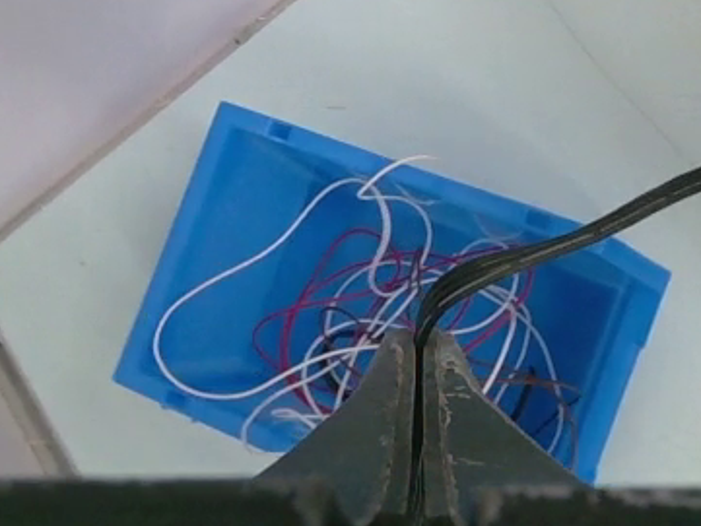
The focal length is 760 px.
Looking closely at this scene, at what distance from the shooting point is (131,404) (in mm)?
515

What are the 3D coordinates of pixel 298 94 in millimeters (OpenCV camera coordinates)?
(-34, -111, 502)

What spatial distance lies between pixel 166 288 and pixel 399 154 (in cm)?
17.0

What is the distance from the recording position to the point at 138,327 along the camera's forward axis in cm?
39.2

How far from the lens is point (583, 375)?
425mm

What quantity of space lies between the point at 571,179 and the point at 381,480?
39.3cm

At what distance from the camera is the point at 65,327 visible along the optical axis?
0.536 metres

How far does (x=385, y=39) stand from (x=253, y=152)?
137 mm

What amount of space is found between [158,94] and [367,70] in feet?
0.485

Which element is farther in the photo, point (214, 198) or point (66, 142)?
point (66, 142)

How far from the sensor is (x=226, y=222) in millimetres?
414

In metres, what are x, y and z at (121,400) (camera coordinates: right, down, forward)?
(-0.150, 0.091, 0.518)

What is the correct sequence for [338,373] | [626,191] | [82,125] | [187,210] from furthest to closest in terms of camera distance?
[82,125] > [338,373] > [626,191] > [187,210]

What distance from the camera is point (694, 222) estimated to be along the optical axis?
0.419 meters

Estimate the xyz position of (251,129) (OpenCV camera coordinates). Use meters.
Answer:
(-0.049, -0.067, 0.385)

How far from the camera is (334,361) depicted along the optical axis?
1.520ft

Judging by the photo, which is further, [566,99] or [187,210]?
[566,99]

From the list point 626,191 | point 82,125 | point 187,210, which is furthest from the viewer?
point 82,125

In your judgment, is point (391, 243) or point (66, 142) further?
point (66, 142)

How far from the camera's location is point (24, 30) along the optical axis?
1.392 feet

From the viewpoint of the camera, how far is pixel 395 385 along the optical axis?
0.369 feet

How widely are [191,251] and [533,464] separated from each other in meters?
0.332

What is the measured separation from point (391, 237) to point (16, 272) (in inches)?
10.92
